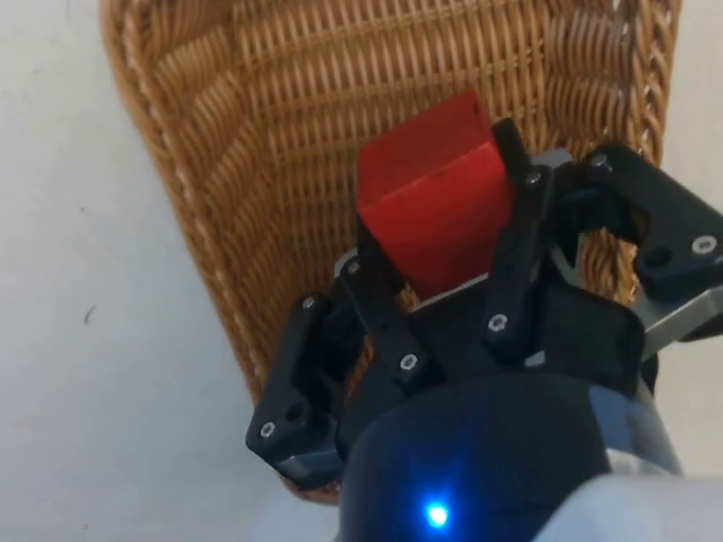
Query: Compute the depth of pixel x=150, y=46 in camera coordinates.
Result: 24.1 cm.
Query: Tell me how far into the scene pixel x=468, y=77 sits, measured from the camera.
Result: 29.3 cm.
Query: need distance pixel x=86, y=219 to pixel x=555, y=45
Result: 24.2 cm.
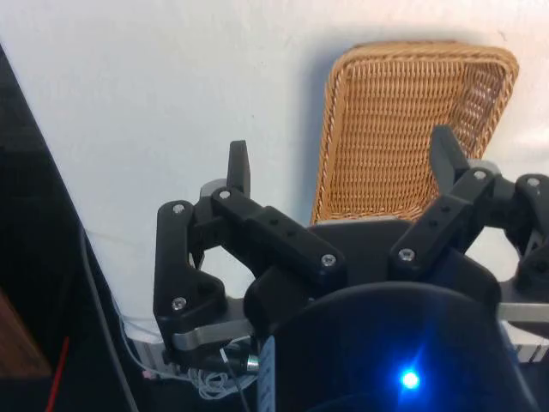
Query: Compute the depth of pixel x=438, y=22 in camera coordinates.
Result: 54.6 cm.
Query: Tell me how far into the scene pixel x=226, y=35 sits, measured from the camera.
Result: 55.1 cm.
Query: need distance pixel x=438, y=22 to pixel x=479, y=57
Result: 6.1 cm.
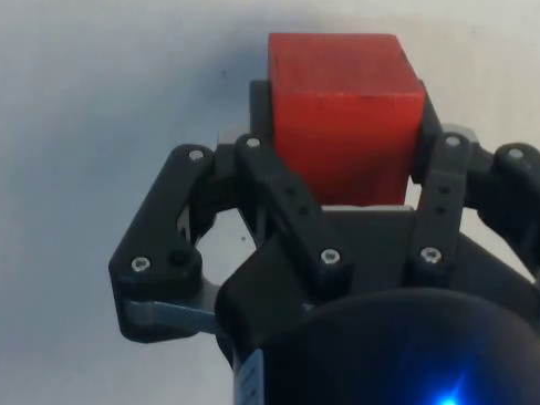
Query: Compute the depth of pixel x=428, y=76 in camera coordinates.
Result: 31.6 cm.
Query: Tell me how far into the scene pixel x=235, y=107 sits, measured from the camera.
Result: 32.1 cm.
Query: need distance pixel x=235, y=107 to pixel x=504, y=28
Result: 12.6 cm.
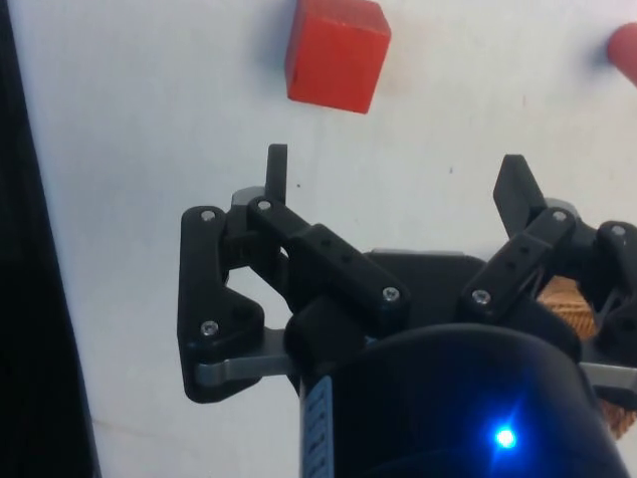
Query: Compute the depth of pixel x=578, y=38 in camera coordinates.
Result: 39.8 cm.
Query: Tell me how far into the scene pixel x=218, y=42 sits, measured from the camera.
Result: 38.3 cm.
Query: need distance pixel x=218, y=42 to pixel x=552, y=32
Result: 21.1 cm.
